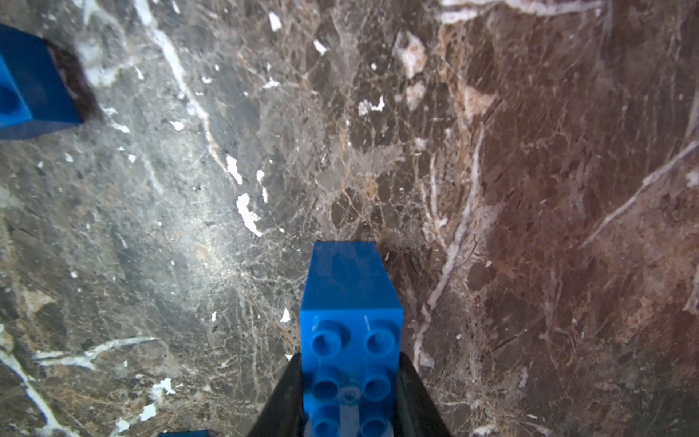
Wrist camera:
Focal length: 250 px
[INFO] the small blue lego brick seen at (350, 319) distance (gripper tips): 32 mm
